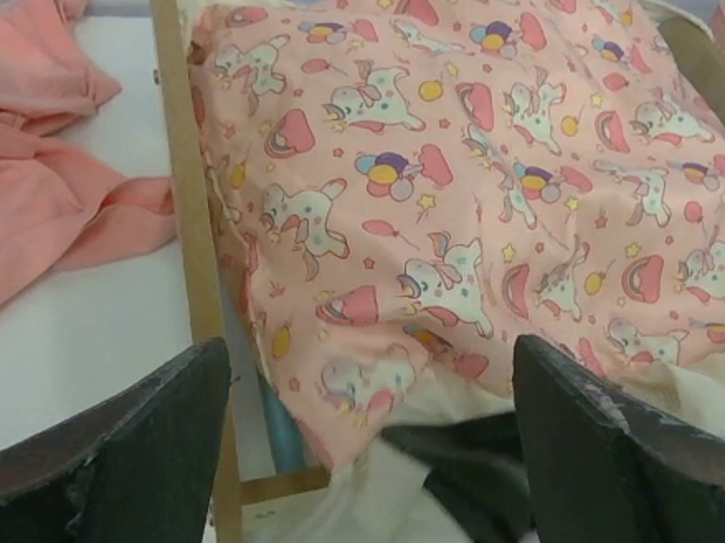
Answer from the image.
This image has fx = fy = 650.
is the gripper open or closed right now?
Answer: it's open, with a wide gap between its two dark fingers.
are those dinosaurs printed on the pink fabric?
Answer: no, the animals printed on it are unicorns.
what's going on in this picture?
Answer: a gripper is over a pink unicorn-print fabric item sitting inside a tan frame or box, with a plain salmon-coloured cloth on the white surface to the left.
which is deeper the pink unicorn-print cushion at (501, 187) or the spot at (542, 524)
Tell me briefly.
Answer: Looks like the pink unicorn-print cushion at (501, 187).
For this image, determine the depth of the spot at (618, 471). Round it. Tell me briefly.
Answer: Roughly 8 centimeters.
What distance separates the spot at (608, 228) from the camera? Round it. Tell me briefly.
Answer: Roughly 41 centimeters.
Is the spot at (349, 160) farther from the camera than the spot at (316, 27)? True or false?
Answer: False
